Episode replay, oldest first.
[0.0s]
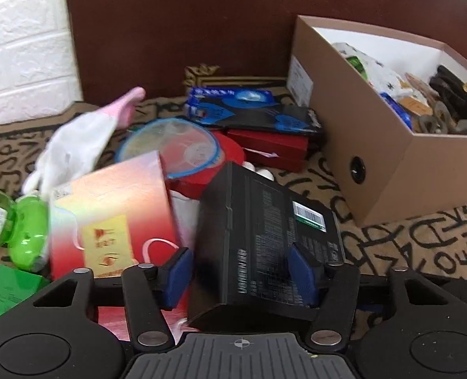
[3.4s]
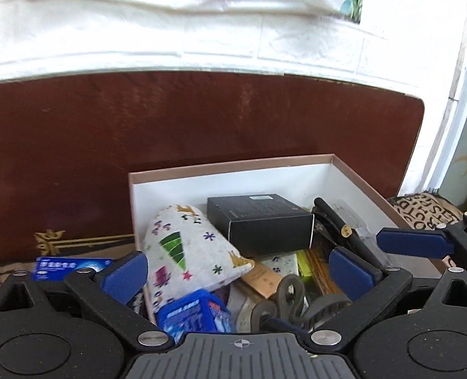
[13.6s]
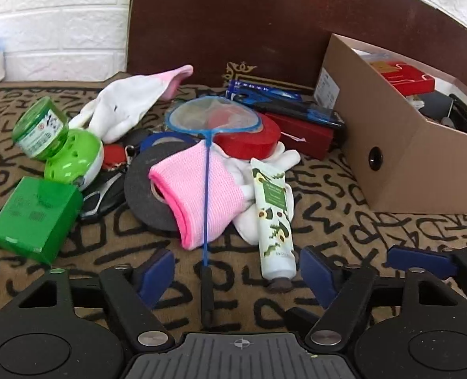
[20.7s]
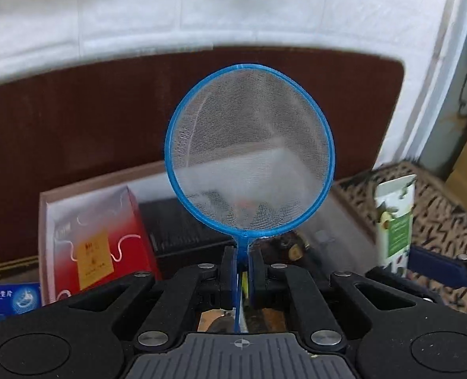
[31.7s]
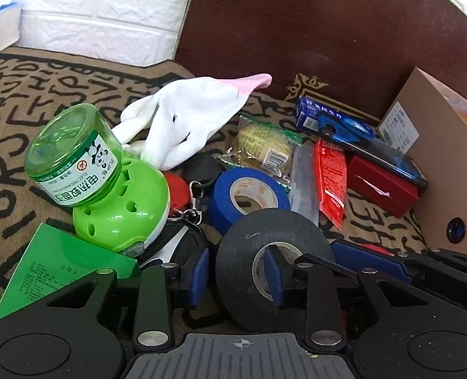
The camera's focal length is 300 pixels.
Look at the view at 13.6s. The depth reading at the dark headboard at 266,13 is 0.385 m.
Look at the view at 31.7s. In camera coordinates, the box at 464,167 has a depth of 0.234 m.
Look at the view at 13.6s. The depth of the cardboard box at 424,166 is 0.248 m.
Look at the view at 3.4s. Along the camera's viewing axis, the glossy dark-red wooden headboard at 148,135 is 0.341 m out.
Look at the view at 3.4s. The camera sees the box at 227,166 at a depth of 0.387 m.
